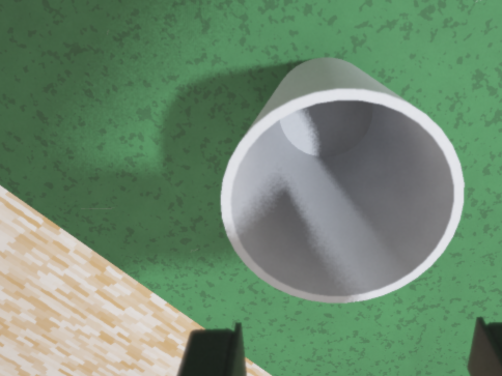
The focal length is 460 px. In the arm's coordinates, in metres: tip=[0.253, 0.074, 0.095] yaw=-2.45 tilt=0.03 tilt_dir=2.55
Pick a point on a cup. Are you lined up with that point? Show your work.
Cup: at (340, 188)
Going straight down, the gripper lands at: (322, 116)
Offset right in the picture ≈ 0.007 m
Offset up in the picture ≈ -0.024 m
Picture right, in the arm's axes = (cos(yaw), sin(yaw)) = (cos(-2.45), sin(-2.45)) = (-0.770, -0.638)
Picture up, in the arm's axes = (-sin(yaw), cos(yaw)) = (0.638, -0.770)
Move = offset right × picture right + offset up × picture up = 0.007 × (-0.770, -0.638) + (-0.024) × (0.638, -0.770) = (-0.021, 0.014) m
Target = tip + move = (0.253, 0.074) + (-0.021, 0.014) = (0.232, 0.088) m
Distance to move = √((-0.021)² + 0.014²) = 0.025 m
Lined up (within 0.02 m)? 0.025 ≥ 0.02, so no
